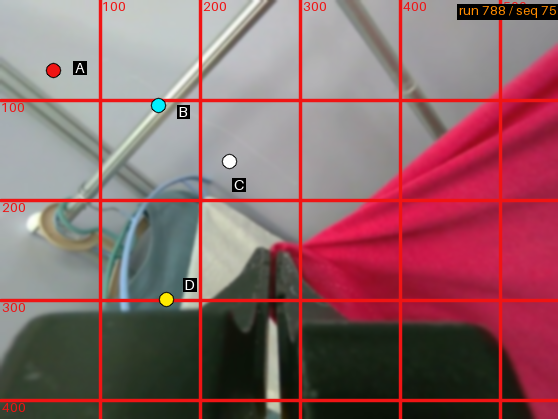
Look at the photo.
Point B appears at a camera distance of 38.9 cm.
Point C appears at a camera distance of 66.7 cm.
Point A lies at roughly 54.5 cm from the camera.
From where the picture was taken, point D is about 48.5 cm away.
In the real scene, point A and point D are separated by 41.5 cm, point to point.
